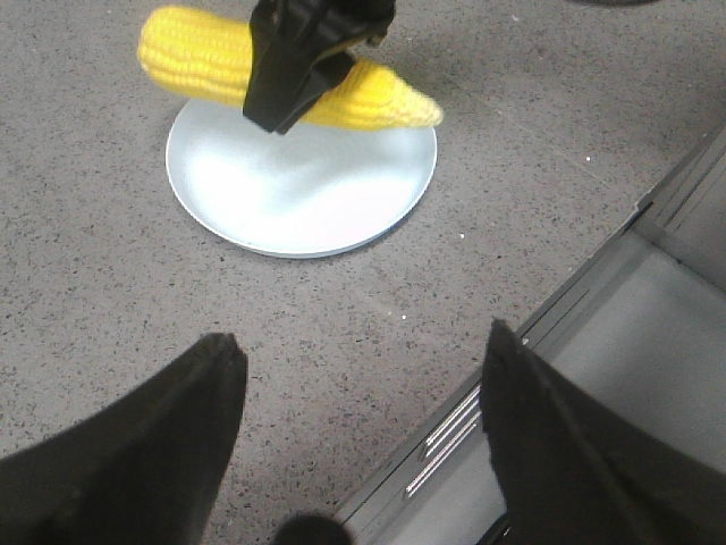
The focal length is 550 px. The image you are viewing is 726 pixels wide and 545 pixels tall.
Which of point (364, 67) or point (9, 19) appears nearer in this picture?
point (364, 67)

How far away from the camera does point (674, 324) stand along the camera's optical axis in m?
1.265

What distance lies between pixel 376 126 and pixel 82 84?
0.863 ft

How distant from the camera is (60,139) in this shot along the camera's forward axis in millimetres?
409

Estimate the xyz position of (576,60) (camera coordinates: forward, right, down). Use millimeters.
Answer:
(462, 175, -154)

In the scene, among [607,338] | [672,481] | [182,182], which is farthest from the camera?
[607,338]

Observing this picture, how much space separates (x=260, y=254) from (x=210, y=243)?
0.110 ft

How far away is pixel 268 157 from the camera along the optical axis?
39.6 centimetres

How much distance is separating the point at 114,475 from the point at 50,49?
495 mm

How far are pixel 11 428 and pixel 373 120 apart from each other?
25.6cm

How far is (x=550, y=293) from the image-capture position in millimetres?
342

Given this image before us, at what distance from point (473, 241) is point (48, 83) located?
0.353m

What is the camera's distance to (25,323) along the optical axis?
0.328 meters

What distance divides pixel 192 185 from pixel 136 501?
0.315m

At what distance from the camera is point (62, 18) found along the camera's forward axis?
0.489 meters

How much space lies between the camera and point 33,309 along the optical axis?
333 millimetres

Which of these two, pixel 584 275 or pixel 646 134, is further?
pixel 646 134

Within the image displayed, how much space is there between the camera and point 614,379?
119.1 cm

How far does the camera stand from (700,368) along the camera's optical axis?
3.971 ft

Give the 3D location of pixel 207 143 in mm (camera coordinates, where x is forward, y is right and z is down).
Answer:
(398, -112, -74)

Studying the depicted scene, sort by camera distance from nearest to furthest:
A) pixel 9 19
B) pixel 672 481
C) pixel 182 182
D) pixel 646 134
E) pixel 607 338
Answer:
1. pixel 672 481
2. pixel 182 182
3. pixel 646 134
4. pixel 9 19
5. pixel 607 338

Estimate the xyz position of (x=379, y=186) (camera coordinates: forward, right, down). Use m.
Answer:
(0.382, 0.011, -0.042)

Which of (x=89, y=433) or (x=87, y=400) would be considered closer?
(x=89, y=433)
